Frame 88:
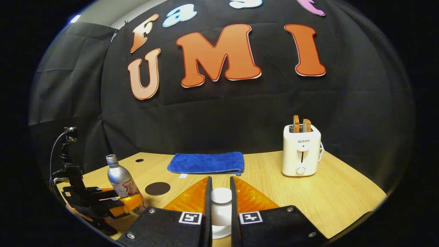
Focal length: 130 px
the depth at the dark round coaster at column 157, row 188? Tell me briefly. The camera is 38 centimetres from the dark round coaster at column 157, row 188.
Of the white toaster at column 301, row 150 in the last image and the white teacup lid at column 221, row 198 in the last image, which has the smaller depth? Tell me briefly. The white teacup lid, I think.
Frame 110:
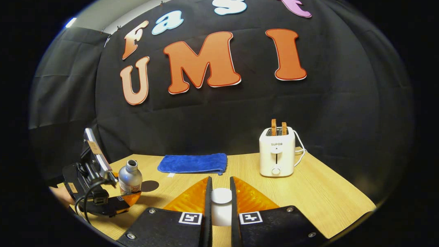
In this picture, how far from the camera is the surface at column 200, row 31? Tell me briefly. The depth is 52 centimetres.
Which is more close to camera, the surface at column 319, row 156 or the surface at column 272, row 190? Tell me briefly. the surface at column 272, row 190
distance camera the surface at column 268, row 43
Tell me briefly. The surface at column 268, row 43 sits about 47 centimetres away.
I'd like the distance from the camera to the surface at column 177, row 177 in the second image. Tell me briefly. Maybe 50 centimetres.
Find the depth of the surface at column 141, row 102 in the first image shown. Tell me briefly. I'd estimate 69 centimetres.
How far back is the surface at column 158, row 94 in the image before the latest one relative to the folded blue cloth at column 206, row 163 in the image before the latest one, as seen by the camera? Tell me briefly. It's 9 centimetres farther away.
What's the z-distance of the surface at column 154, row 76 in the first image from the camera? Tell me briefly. About 63 centimetres from the camera.
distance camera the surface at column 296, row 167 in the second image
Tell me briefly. Roughly 43 centimetres from the viewpoint.
